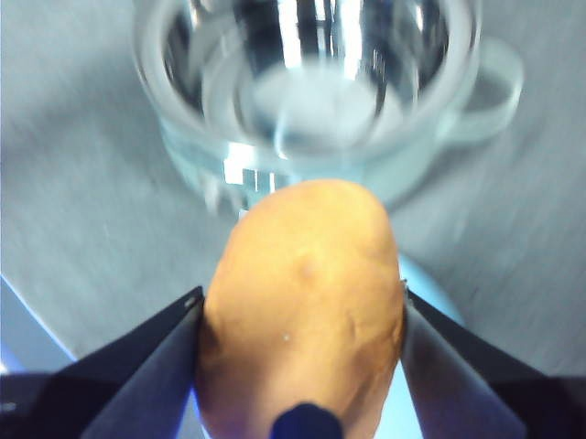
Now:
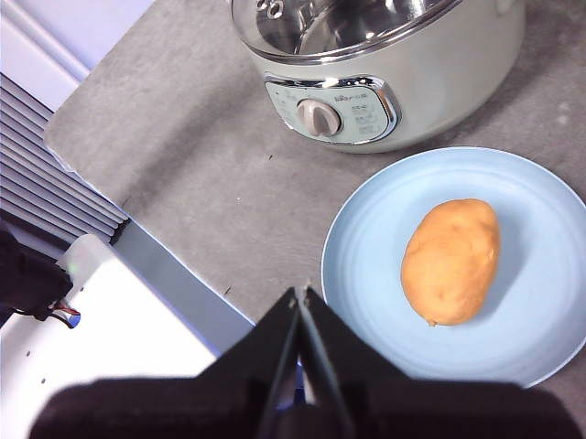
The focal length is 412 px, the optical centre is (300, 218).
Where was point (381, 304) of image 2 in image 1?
hidden
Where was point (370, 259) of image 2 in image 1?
hidden
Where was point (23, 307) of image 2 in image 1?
out of view
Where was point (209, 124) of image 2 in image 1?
[76, 112]
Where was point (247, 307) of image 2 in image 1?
hidden
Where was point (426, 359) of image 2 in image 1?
out of view
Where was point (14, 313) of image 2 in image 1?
out of view
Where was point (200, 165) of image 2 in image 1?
[59, 169]
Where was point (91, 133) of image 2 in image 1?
out of view
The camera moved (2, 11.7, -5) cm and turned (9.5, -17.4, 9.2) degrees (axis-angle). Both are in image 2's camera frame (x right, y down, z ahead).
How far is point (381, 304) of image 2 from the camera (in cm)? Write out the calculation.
Same point in image 1: hidden, so can't triangulate
Estimated depth ~ 33.7 cm
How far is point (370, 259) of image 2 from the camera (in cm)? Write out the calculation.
Same point in image 1: hidden, so can't triangulate
Estimated depth ~ 35.7 cm
